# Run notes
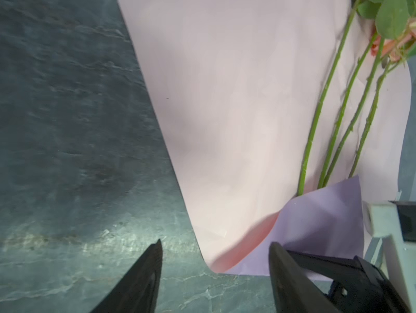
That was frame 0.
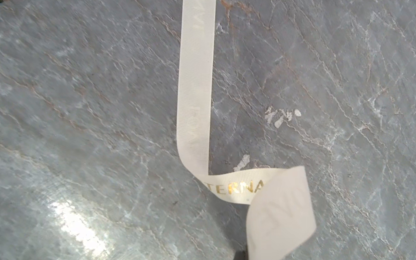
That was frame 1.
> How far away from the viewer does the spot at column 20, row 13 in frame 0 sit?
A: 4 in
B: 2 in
A
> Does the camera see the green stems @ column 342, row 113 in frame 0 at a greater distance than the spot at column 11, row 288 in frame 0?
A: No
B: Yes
B
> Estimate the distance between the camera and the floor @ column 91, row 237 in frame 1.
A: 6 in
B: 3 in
A
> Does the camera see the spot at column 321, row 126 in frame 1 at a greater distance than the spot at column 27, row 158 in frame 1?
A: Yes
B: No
A
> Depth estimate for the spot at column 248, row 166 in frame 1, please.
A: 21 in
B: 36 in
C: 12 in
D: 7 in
D
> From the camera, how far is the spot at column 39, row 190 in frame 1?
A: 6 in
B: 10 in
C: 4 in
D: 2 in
A
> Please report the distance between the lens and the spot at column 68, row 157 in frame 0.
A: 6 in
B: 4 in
B
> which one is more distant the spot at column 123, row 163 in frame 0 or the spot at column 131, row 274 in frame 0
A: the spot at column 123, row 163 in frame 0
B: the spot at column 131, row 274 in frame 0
A
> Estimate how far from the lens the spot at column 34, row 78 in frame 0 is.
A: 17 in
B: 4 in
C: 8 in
B
